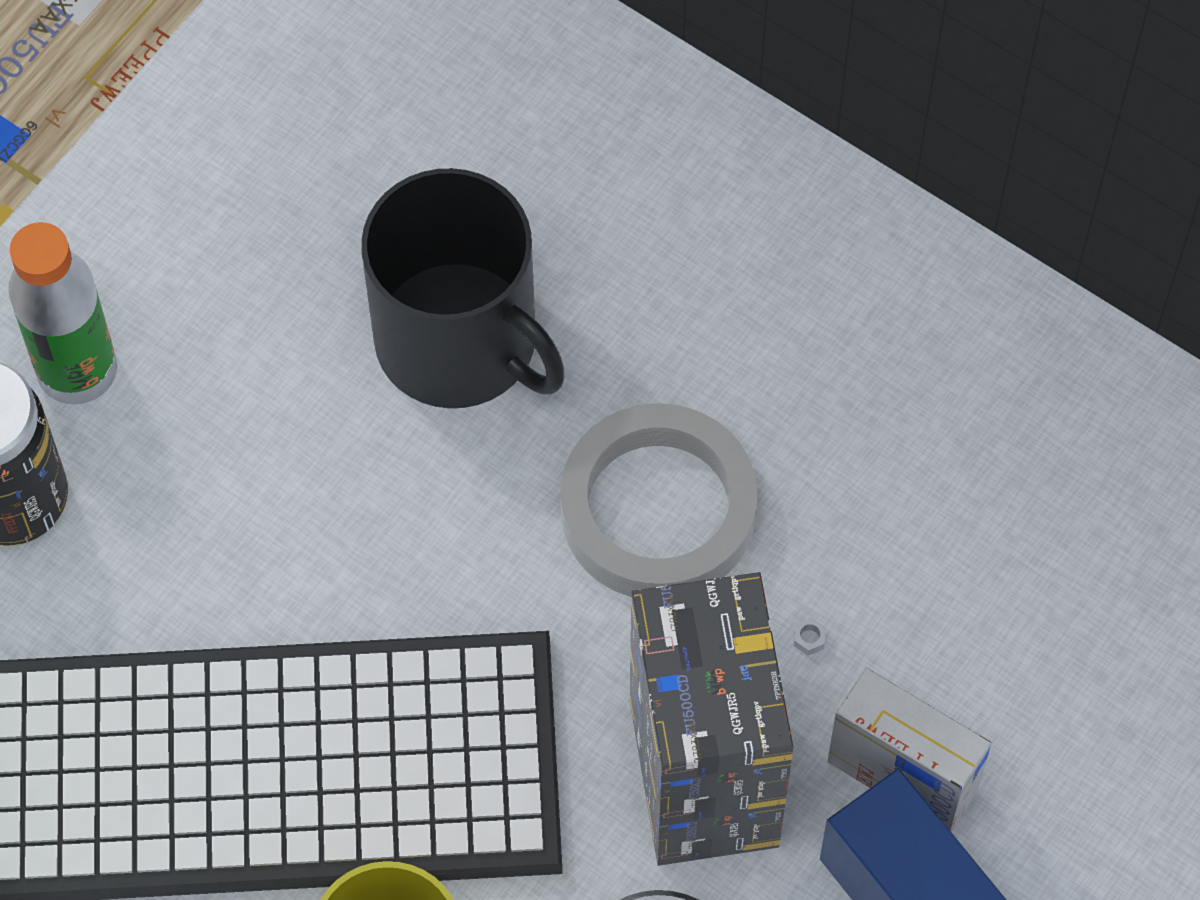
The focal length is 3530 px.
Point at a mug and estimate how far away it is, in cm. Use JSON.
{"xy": [454, 269], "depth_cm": 194.8}
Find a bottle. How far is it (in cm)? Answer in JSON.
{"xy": [60, 316], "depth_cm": 182.7}
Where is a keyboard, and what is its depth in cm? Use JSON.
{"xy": [277, 766], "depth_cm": 181.5}
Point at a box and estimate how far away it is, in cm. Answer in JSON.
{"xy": [709, 718], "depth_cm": 167.8}
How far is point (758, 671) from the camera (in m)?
1.688
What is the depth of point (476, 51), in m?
2.010
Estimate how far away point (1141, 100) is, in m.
1.755
